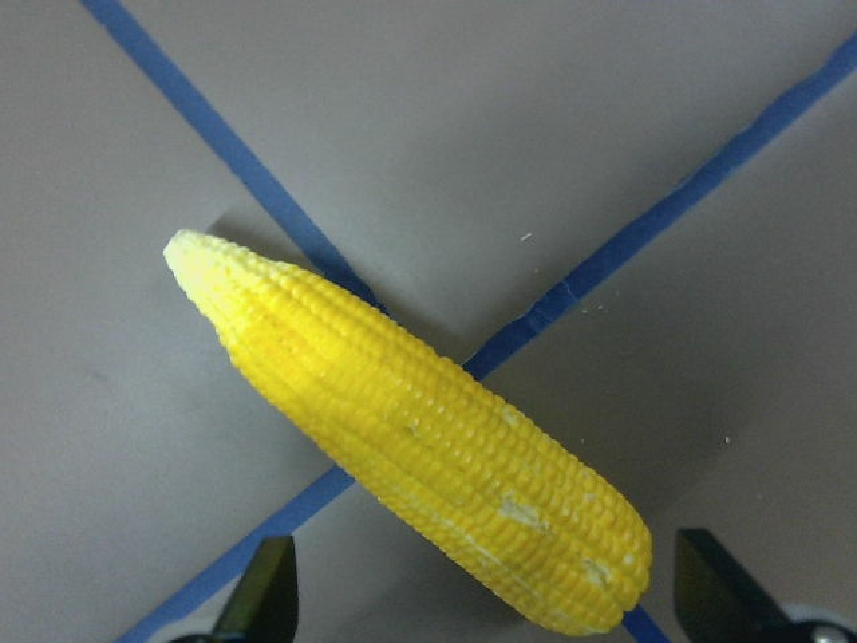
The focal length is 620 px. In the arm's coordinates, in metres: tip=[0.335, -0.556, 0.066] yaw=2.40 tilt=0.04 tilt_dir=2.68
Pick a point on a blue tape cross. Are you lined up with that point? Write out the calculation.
Blue tape cross: at (577, 288)
Where the gripper would land: (471, 510)
Gap right in the image ≈ 0.043 m
Gap up in the image ≈ 0.063 m
Image right, in the arm's axes = (cos(yaw), sin(yaw)) = (cos(2.40), sin(2.40)) = (-0.737, 0.675)
Image up, in the arm's axes = (-sin(yaw), cos(yaw)) = (-0.675, -0.737)
Move = gap right · image right + gap up · image up = 0.043 · (-0.737, 0.675) + 0.063 · (-0.675, -0.737) = (-0.074, -0.017) m
New position = tip + move = (0.335, -0.556) + (-0.074, -0.017) = (0.261, -0.573) m
Length of the move = √((-0.074)² + (-0.017)²) = 0.076 m
Lined up (within 0.02 m)? 0.076 ≥ 0.02, so no
